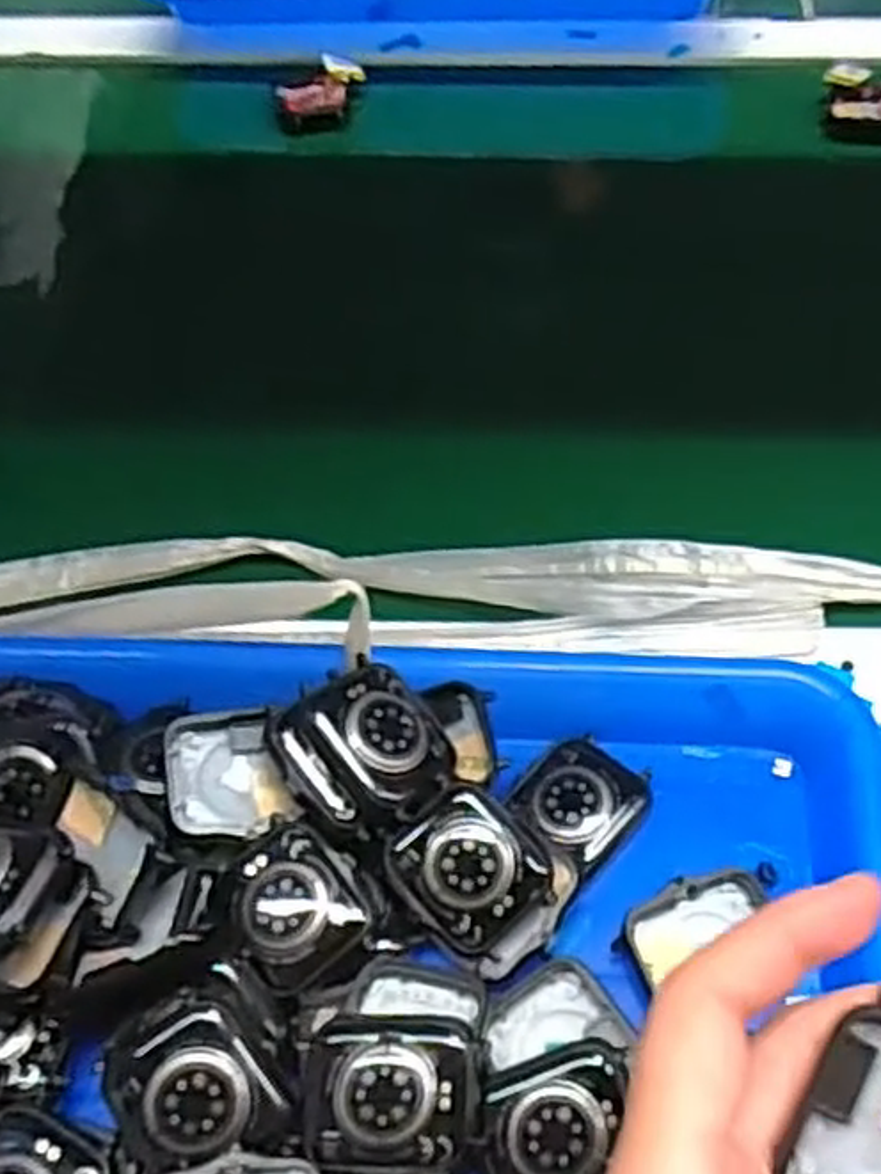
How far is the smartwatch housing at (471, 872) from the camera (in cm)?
33.2
